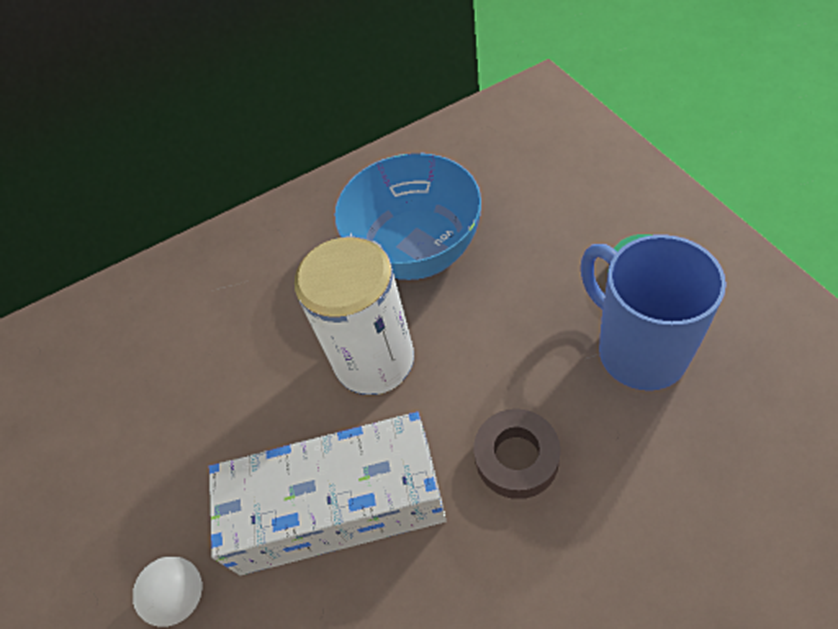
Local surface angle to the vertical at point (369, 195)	22 deg
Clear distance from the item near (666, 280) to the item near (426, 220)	9.0 cm
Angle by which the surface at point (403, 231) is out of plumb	90 deg
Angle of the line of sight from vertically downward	34 deg
